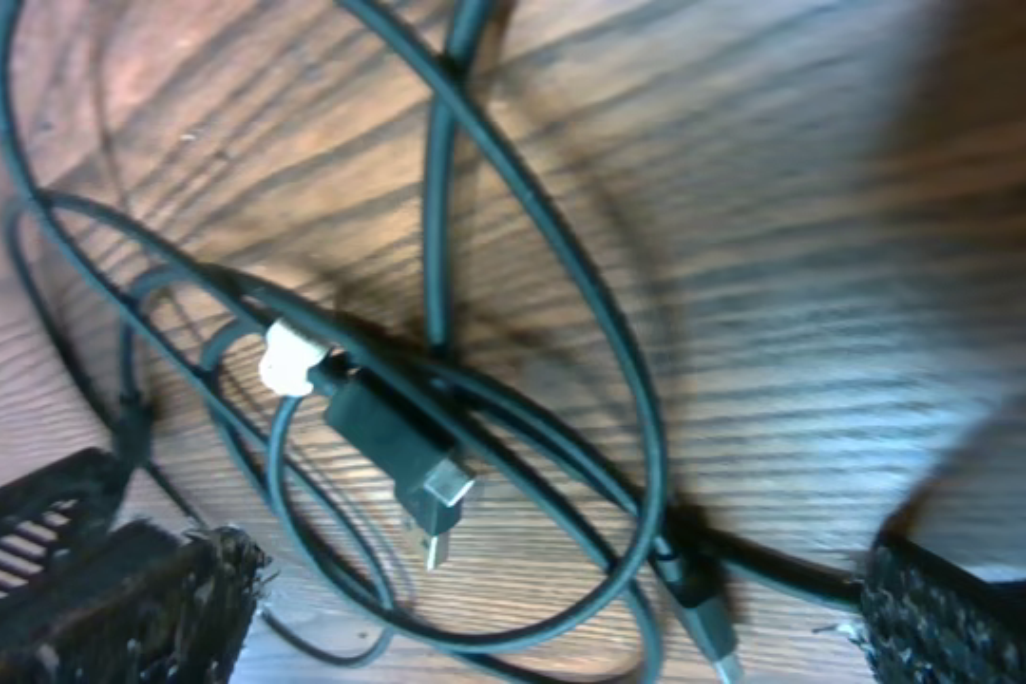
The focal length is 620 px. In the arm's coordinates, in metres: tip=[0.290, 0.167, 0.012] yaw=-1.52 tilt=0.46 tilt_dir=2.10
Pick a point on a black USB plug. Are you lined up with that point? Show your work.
Black USB plug: pixel (382, 426)
Where the gripper would land: (613, 477)
Offset right in the picture ≈ -0.043 m
Offset up in the picture ≈ 0.002 m
Picture right, in the arm's axes = (cos(yaw), sin(yaw)) = (cos(-1.52), sin(-1.52)) = (0.051, -0.999)
Picture up, in the arm's axes = (-sin(yaw), cos(yaw)) = (0.999, 0.051)
Move = offset right * picture right + offset up * picture up = -0.043 * (0.051, -0.999) + 0.002 * (0.999, 0.051) = (0.000, 0.043) m
Target = tip + move = (0.290, 0.167) + (0.000, 0.043) = (0.290, 0.210) m
Distance to move = sqrt(0.000^2 + 0.043^2) = 0.043 m
Lined up (within 0.02 m)? 0.043 >= 0.02, so no
